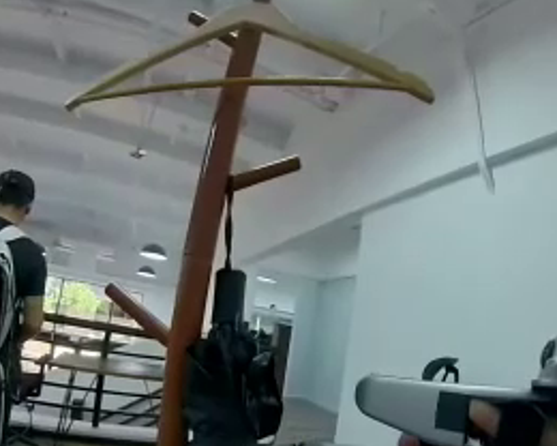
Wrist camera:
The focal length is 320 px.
> what depth is the surface at 296,127 at
Answer in metres.
Maybe 3.79 metres.
> what depth is the stand at 211,221 at
Answer in metres.
Maybe 0.33 metres.
> what depth is the surface at 170,395 at
Answer in metres.
Maybe 0.27 metres.
> what depth is the surface at 412,228 at
Answer in metres.
Maybe 1.88 metres.
> what depth is the surface at 112,438 at
Answer in metres.
Maybe 2.26 metres.
> what depth is the surface at 39,159 at
Answer in metres.
Maybe 4.17 metres.
> Is the surface at 191,417 less than 0.18 metres out from the lens? Reply YES or NO.
NO
